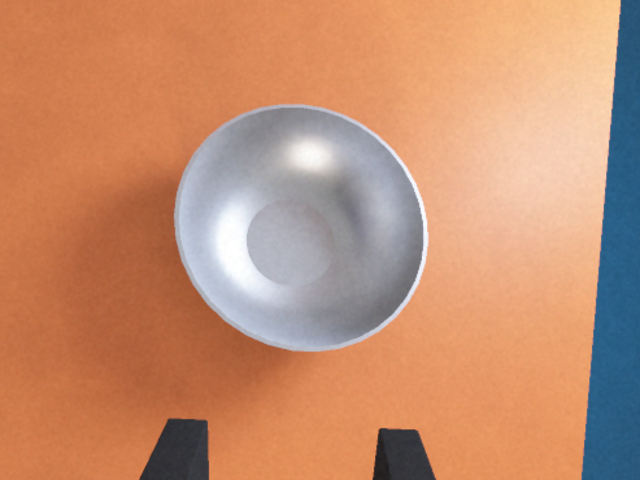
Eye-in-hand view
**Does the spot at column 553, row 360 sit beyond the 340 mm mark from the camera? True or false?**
True.

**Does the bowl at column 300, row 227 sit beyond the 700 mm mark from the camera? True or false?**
False.

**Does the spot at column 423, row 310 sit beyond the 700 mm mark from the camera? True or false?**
False.

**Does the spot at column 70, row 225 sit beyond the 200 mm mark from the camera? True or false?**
True.

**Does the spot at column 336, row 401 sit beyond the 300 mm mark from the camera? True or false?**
True.

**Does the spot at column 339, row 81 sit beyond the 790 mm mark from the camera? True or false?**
False.

